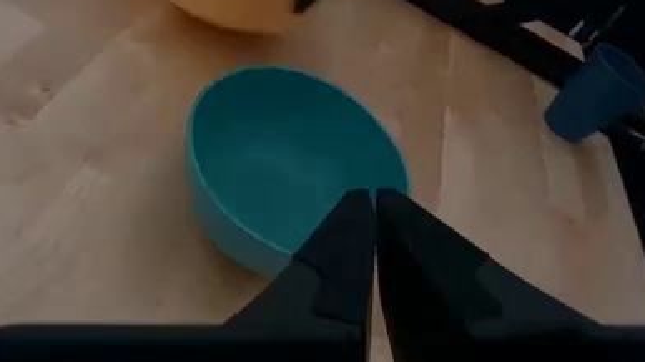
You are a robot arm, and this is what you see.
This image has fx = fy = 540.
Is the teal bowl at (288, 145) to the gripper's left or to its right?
Left.
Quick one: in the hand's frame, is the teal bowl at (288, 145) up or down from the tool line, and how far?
0.097m down.
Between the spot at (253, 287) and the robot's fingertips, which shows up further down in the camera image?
The spot at (253, 287).
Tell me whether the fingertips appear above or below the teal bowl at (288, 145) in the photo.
Below.
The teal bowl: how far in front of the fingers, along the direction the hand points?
About 0.264m.
